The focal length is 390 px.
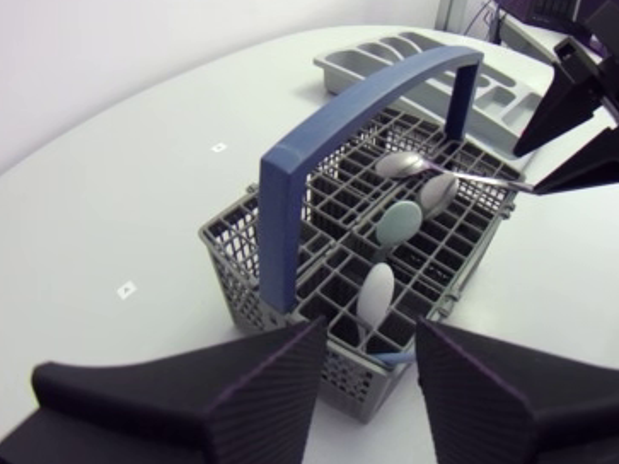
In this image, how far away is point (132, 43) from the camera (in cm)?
57.3

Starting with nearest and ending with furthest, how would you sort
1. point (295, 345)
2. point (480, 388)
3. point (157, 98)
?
point (480, 388) < point (295, 345) < point (157, 98)

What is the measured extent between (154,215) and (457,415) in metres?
0.408

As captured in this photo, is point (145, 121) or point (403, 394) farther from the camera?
point (145, 121)

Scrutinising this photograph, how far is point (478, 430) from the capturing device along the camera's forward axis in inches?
2.30

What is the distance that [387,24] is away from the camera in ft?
3.588

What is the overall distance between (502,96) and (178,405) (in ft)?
2.259

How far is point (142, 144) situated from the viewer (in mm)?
511

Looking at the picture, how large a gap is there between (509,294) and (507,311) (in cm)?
2.2

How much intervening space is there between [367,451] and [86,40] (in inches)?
26.42

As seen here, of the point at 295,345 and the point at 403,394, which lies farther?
the point at 403,394

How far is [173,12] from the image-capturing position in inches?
23.41

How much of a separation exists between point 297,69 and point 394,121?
416 millimetres

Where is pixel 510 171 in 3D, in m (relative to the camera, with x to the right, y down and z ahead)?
(0.167, -0.051, 0.289)

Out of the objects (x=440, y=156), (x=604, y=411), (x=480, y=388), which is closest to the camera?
(x=604, y=411)

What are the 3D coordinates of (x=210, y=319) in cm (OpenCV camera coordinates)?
(-8.9, 7.7, 33.1)

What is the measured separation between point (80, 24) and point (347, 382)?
24.73 inches

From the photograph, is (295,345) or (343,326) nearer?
(295,345)

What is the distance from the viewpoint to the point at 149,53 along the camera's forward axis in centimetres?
61.1

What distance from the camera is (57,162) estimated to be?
0.490m

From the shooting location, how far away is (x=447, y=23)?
898 mm

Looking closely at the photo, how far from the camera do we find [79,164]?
0.485 metres

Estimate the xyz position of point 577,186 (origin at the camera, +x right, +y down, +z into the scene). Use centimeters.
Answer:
(18.5, -3.2, 22.1)
